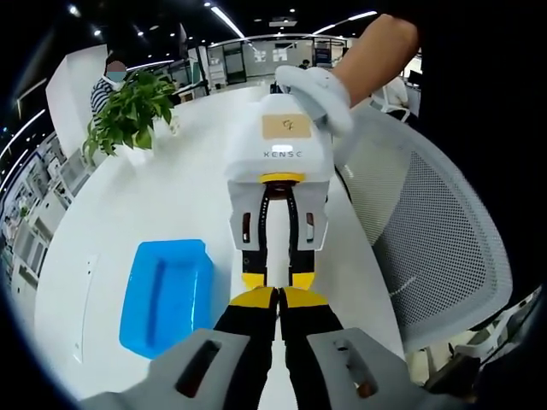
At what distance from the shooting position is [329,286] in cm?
21.6

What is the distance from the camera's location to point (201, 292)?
0.618ft

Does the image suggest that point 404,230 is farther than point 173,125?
No

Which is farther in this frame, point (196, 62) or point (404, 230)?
point (196, 62)

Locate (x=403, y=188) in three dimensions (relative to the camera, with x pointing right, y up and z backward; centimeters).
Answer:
(20.6, 2.8, -24.1)

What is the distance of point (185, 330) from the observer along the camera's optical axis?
0.577ft

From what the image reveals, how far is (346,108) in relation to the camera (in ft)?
0.289

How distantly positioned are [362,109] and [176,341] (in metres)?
0.533

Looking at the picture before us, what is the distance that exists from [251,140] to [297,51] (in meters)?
6.497

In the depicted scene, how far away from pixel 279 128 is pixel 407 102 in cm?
212.1

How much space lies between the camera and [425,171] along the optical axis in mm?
203

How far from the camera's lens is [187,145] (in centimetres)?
56.7

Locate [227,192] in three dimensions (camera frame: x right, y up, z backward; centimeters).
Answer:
(-10.3, 2.7, -36.3)

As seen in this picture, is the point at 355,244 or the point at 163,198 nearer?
the point at 355,244

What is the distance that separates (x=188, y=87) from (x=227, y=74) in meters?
4.815

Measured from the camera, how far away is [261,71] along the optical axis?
189.05 inches

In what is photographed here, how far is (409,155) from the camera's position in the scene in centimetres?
23.6

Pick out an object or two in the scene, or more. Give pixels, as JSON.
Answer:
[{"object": "mesh chair", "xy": [436, 231]}]
